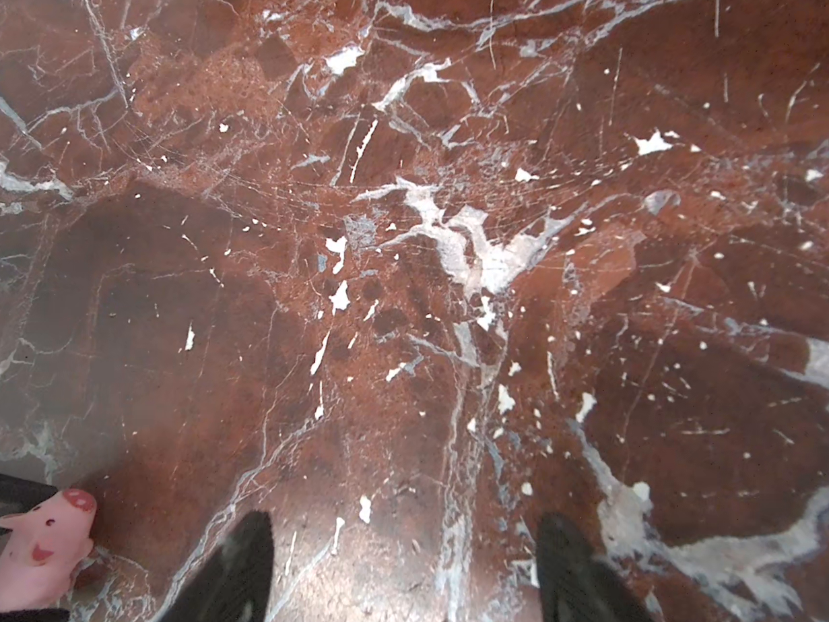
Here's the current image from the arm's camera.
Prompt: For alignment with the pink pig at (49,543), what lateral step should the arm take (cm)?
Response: left 14.7

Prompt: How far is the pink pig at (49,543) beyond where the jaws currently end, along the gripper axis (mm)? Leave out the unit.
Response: 66

